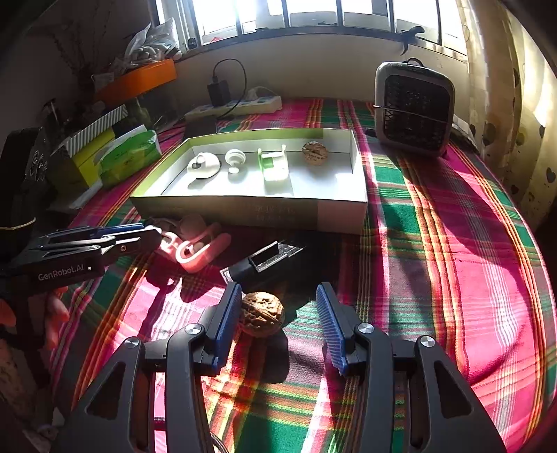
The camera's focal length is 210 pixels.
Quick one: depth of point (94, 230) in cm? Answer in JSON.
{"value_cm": 14.8}
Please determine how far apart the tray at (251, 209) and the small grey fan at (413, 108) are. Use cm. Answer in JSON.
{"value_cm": 25.1}
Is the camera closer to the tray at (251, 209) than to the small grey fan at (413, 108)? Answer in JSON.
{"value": true}
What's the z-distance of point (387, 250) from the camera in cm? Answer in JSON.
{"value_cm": 15.8}
